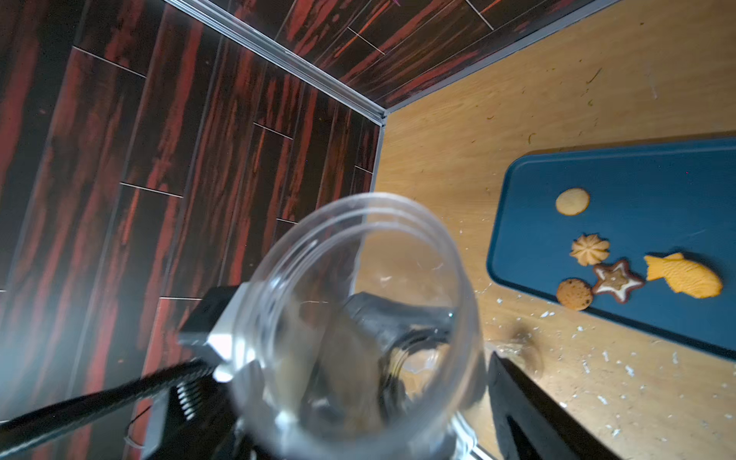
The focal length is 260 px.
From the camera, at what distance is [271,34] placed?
2.196ft

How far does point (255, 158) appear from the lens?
714 millimetres

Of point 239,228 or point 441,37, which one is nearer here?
point 441,37

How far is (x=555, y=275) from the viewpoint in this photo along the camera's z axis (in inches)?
15.60

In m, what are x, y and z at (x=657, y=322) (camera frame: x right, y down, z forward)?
(0.338, 0.105, 0.305)

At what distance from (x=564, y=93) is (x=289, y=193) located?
674mm

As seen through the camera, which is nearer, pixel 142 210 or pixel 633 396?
pixel 633 396

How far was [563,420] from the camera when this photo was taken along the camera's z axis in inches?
2.68

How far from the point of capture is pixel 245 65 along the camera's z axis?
0.689 meters

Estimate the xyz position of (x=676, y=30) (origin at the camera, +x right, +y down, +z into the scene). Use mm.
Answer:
(402, -245, 340)

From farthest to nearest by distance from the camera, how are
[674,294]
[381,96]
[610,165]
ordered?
[381,96], [610,165], [674,294]

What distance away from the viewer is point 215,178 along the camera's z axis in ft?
2.172

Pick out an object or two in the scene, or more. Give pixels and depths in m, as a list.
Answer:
- cookies [616, 280]: 0.329 m
- blue tray [657, 171]: 0.328 m

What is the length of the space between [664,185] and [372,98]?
29.17 inches

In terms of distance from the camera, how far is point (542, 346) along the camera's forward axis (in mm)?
396

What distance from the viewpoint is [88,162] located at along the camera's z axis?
0.535 metres

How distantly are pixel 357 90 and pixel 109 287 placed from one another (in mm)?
797

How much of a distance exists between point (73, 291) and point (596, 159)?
98.4cm
